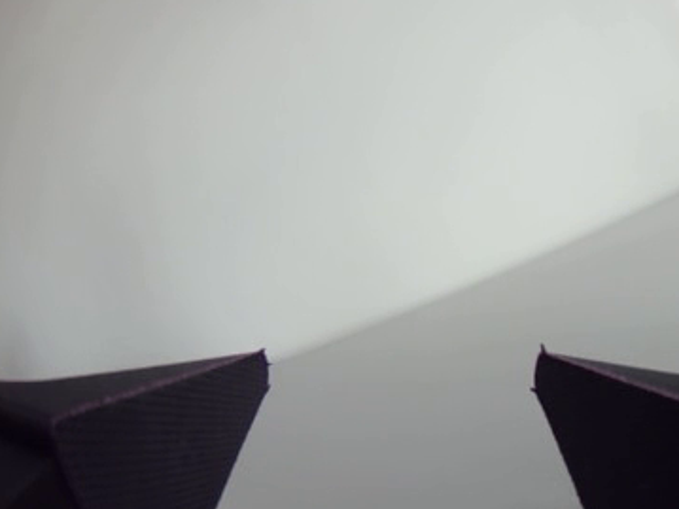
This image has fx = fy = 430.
| camera-to-spot at pixel (x=373, y=137) distance (inches) | 29.5 |
| proximity winner the spot at pixel (x=609, y=248) vs the spot at pixel (x=239, y=89) | spot at pixel (x=609, y=248) |
| the spot at pixel (x=354, y=216) range from camera (inches) | 30.6 |
| the spot at pixel (x=577, y=228) depth value (inches) | 29.1 |
| nearest pick (the spot at pixel (x=530, y=352), the spot at pixel (x=284, y=373)) | spot at pixel (x=530, y=352) |
| estimated 3D distance, the spot at pixel (x=530, y=352) to the spot at pixel (x=284, y=373) (inches) | 17.6 |
| true distance the spot at pixel (x=373, y=137) to the spot at pixel (x=239, y=89) (inches) | 10.7 |
